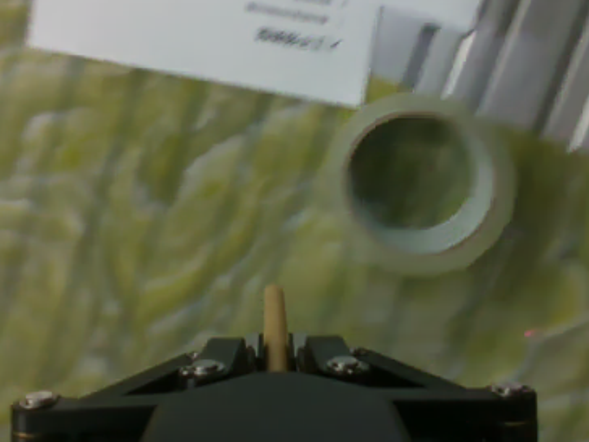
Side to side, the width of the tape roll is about 9.0 cm.
